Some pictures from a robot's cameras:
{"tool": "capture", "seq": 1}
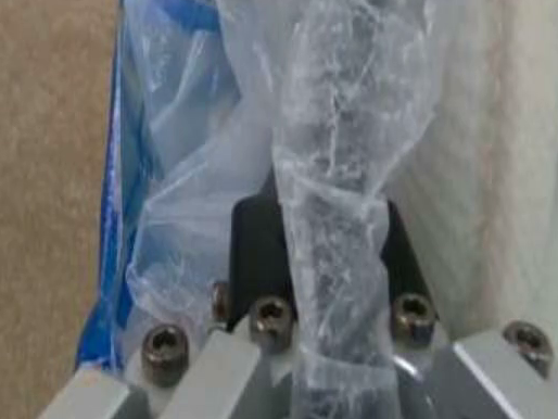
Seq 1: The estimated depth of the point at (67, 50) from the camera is 518 millimetres.
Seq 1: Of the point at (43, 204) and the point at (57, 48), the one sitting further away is the point at (57, 48).
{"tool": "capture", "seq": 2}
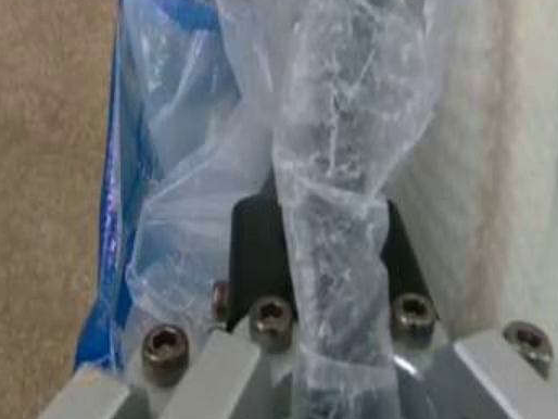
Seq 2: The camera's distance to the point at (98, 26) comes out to 461 millimetres.
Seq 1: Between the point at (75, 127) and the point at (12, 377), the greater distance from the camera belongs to the point at (75, 127).
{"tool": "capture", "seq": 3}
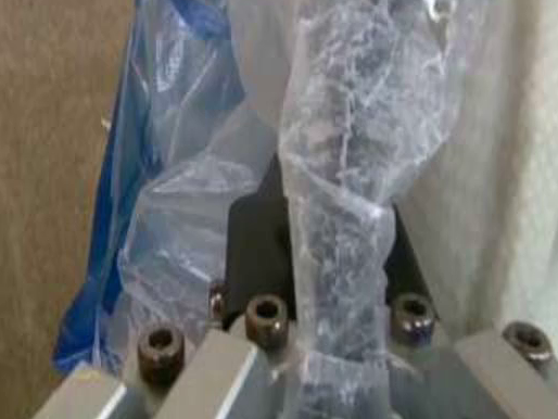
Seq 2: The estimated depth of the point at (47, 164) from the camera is 400 millimetres.
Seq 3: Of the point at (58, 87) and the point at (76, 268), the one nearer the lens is the point at (76, 268).
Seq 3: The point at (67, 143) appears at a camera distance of 441 millimetres.
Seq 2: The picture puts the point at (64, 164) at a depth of 404 millimetres.
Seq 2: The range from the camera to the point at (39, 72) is 428 millimetres.
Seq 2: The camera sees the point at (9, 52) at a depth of 427 millimetres.
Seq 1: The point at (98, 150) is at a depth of 479 millimetres.
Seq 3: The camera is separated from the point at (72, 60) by 480 millimetres.
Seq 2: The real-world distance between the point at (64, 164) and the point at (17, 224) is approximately 50 millimetres.
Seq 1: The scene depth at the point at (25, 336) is 396 millimetres.
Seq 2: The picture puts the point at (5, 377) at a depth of 339 millimetres.
